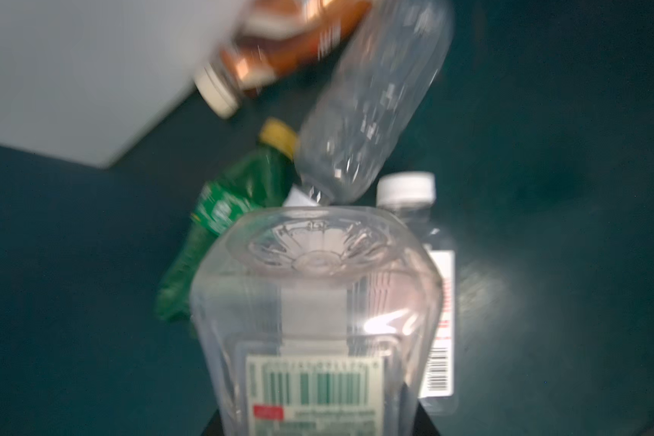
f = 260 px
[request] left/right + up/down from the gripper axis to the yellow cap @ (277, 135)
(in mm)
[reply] left: 22, up: 59
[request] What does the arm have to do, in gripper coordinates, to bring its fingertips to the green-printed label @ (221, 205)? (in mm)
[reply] left: 60, up: 20, forward: 100
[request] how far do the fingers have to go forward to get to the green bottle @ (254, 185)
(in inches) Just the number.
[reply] 4.2
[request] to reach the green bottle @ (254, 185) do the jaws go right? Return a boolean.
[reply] False
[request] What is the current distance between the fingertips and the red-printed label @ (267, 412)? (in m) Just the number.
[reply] 0.048
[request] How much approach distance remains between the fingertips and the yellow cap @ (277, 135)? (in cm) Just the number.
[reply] 12.5
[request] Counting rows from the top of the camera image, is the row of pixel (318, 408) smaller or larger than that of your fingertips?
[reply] Larger
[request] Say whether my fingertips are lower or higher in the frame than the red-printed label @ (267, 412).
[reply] Higher
